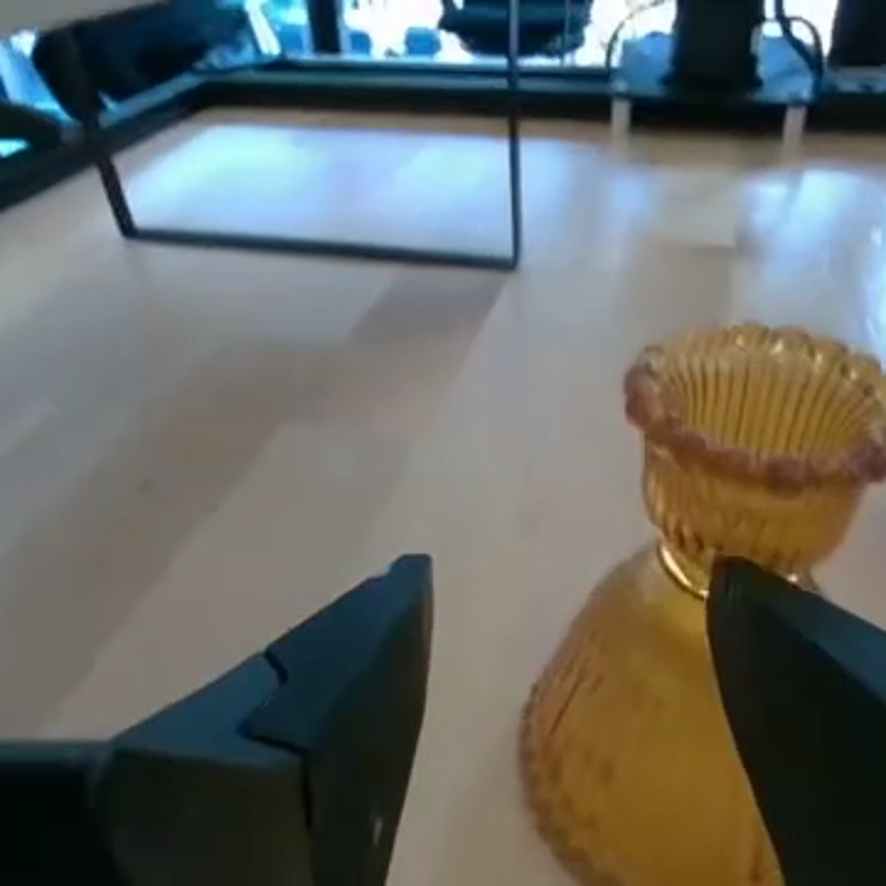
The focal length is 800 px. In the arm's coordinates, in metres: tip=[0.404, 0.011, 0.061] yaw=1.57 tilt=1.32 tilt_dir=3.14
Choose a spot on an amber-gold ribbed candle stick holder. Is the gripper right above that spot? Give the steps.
Amber-gold ribbed candle stick holder: at (774, 417)
Spot straight below the gripper: (551, 854)
Error right in the picture ≈ 0.031 m
Error up in the picture ≈ 0.018 m
Picture right, in the arm's axes = (cos(yaw), sin(yaw)) = (cos(1.57), sin(1.57)) = (0.001, 1.000)
Picture up, in the arm's axes = (-sin(yaw), cos(yaw)) = (-1.000, 0.001)
Move = error right * picture right + error up * picture up = 0.031 * (0.001, 1.000) + 0.018 * (-1.000, 0.001) = (-0.018, 0.031) m
Goal = tip + move = (0.404, 0.011) + (-0.018, 0.031) = (0.386, 0.042) m
Length of the move = sqrt((-0.018)^2 + 0.031^2) = 0.036 m
Lined up (within 0.02 m)? 0.036 >= 0.02, so no
